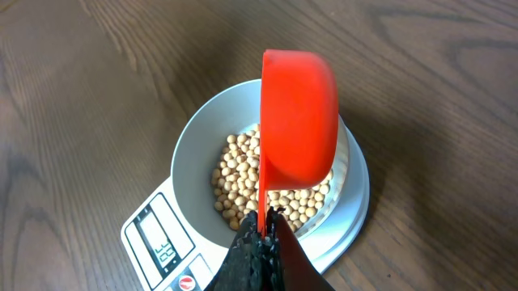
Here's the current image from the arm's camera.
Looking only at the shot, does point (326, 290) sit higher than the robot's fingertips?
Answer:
No.
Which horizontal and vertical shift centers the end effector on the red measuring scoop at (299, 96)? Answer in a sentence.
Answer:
It needs 16 mm to the right and 47 mm up.
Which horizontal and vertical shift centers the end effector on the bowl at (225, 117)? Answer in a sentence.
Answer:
It needs 26 mm to the left and 2 mm up.
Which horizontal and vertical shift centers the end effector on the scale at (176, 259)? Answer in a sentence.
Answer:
It needs 69 mm to the left and 113 mm down.
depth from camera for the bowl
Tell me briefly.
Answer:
212 mm or so.
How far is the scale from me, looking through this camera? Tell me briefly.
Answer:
225 mm or so.
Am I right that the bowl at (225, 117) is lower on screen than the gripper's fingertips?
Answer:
No.
